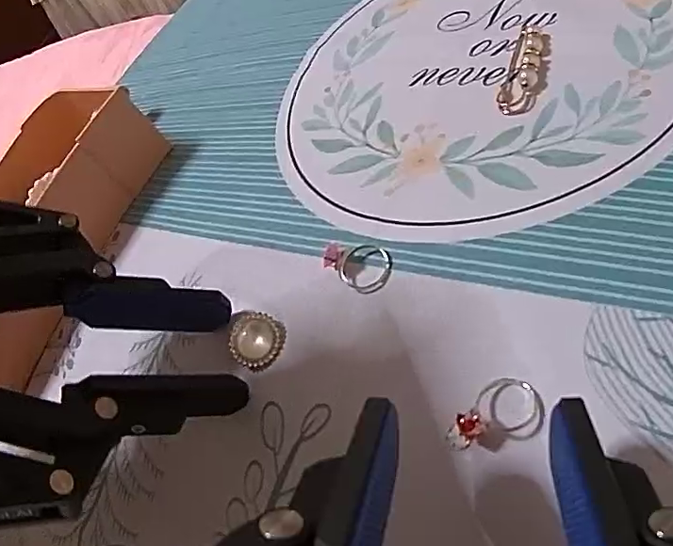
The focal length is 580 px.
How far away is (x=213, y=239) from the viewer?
0.248 meters

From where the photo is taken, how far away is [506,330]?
0.519 ft

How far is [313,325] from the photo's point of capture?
0.195 m

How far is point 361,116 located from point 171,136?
13.4 centimetres

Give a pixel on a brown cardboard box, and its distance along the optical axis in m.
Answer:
[93, 163], 0.280 m

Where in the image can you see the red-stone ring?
[503, 415]

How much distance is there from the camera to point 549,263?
16.2 cm

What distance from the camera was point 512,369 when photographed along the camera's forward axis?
0.151 meters

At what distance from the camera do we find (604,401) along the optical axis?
0.134 m

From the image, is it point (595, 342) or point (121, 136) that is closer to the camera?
point (595, 342)

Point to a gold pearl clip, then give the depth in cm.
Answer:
(525, 74), 20.8 cm

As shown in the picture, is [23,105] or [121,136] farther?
[23,105]

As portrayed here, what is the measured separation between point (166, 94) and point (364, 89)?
0.170 meters

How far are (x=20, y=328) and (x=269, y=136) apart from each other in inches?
6.45

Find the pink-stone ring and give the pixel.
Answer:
(360,264)

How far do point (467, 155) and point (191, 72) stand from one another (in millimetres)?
233

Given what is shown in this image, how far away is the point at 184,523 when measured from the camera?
0.181m

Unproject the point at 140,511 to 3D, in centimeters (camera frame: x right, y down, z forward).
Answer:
(-7.7, 8.7, 19.4)

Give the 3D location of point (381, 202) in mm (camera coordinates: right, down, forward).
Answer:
(16, -25, 209)

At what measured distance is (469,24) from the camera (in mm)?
244

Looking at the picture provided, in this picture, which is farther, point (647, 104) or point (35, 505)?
point (647, 104)
